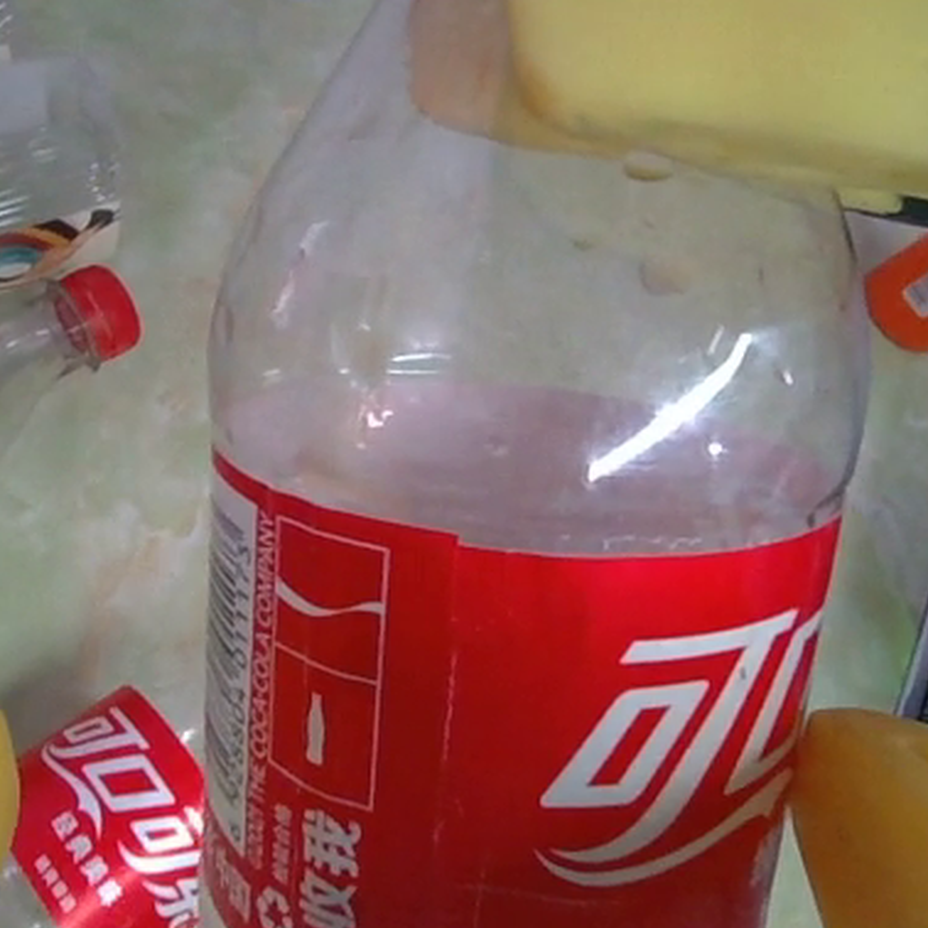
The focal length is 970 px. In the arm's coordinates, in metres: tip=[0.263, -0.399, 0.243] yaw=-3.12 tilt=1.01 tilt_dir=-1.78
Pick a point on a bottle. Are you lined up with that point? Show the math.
Bottle: at (538, 423)
Spot straight below the gripper: (401, 695)
Gap right in the picture ~ -0.002 m
Gap up in the picture ~ 0.015 m
Picture right, in the arm's axes = (cos(yaw), sin(yaw)) = (cos(-3.12), sin(-3.12)) = (-1.000, -0.022)
Picture up, in the arm's axes = (-sin(yaw), cos(yaw)) = (0.022, -1.000)
Move = gap right * picture right + gap up * picture up = -0.002 * (-1.000, -0.022) + 0.015 * (0.022, -1.000) = (0.002, -0.015) m
Goal = tip + move = (0.263, -0.399) + (0.002, -0.015) = (0.265, -0.414) m
Distance to move = sqrt(0.002**2 + (-0.015)**2) = 0.015 m
Lined up (within 0.02 m)? 0.015 < 0.02, so yes
